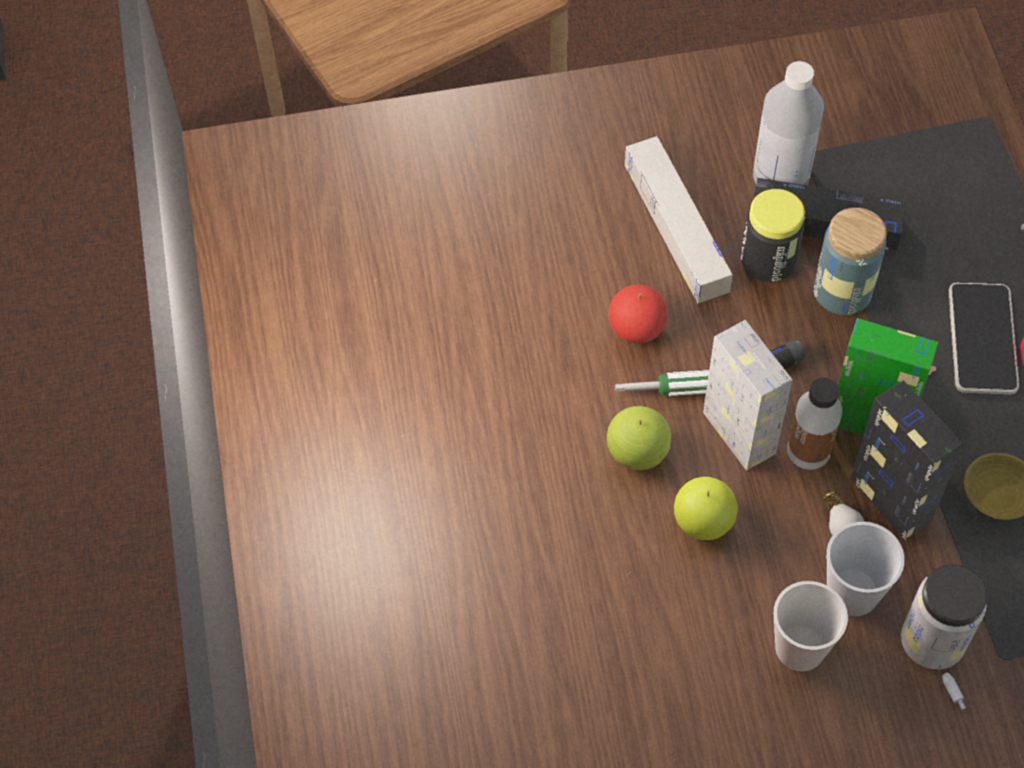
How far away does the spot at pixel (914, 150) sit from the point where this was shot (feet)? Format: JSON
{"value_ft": 7.3}
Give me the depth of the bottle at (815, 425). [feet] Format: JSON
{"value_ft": 6.4}
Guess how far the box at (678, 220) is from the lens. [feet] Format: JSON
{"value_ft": 7.0}
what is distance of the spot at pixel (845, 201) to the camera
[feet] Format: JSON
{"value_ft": 7.1}
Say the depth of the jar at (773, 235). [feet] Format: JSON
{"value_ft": 6.8}
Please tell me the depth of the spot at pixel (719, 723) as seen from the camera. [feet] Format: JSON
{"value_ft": 6.2}
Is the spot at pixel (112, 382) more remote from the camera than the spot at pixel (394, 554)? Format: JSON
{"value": true}
